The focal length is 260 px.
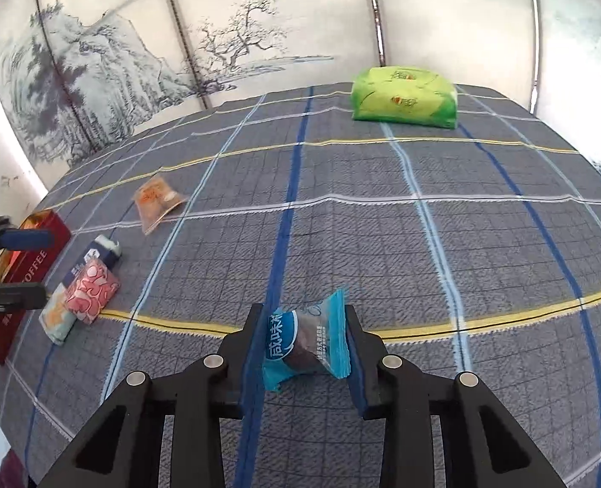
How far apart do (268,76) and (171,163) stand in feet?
1.345

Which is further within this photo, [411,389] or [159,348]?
[159,348]

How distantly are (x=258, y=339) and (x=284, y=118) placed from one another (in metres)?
0.349

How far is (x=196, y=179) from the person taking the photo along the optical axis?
27.7 cm

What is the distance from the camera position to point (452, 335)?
11.4cm

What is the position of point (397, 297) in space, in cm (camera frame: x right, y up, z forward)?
(5.4, -3.0, 13.8)

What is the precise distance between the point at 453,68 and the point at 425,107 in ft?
1.429

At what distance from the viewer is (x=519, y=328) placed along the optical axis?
103mm

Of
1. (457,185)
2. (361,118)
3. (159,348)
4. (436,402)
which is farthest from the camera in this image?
(361,118)

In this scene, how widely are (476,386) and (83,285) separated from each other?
0.241 m

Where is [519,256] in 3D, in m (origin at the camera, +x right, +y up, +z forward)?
(0.149, -0.009, 0.133)

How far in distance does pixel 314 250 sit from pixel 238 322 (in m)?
0.067

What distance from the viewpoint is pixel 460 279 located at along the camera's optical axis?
13.5 cm

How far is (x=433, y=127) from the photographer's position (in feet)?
0.895

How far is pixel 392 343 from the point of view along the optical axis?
12.0cm

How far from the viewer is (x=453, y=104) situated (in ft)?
0.790

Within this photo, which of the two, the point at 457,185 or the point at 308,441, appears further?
the point at 457,185

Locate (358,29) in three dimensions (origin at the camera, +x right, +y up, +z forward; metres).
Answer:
(0.138, 0.509, 0.456)

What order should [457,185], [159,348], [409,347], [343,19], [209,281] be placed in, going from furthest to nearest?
[343,19], [457,185], [209,281], [159,348], [409,347]

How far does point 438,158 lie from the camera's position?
0.734 ft

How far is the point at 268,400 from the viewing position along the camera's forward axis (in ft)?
0.366

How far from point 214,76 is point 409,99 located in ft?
1.854
